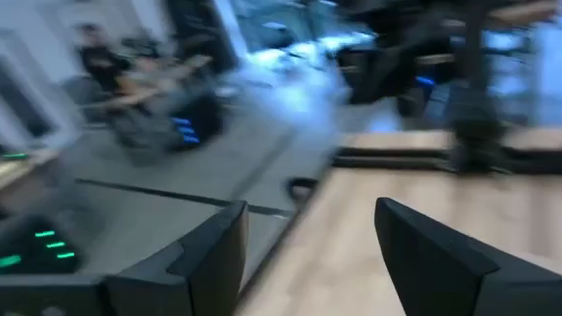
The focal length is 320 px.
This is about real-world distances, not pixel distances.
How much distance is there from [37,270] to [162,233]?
3.001 feet

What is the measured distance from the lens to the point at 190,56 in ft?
12.423

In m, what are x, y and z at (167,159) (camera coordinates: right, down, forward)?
(-1.266, 0.022, 3.530)

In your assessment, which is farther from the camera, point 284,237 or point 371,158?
point 371,158

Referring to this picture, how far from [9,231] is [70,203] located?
0.815 meters

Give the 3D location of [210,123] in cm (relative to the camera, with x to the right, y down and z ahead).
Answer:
(-80.9, -39.2, 363.8)

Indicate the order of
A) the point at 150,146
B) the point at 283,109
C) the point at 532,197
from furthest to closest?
the point at 283,109, the point at 150,146, the point at 532,197

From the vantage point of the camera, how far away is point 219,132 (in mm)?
3733

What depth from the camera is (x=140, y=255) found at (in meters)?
2.232

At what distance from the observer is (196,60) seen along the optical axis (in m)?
3.698

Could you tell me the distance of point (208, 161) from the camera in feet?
10.353

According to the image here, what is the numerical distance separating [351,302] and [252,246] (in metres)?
1.435

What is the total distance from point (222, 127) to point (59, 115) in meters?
2.285

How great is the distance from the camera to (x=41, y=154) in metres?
2.363

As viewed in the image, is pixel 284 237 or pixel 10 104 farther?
pixel 10 104

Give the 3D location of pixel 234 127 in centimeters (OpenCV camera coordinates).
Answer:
(-54.9, -35.3, 370.6)

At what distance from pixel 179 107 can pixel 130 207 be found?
3.812 feet

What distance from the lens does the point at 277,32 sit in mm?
5126

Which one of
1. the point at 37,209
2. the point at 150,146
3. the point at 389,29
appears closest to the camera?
the point at 389,29

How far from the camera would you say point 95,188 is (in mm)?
3519

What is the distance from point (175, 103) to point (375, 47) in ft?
11.136

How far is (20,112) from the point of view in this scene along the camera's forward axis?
362.5 cm
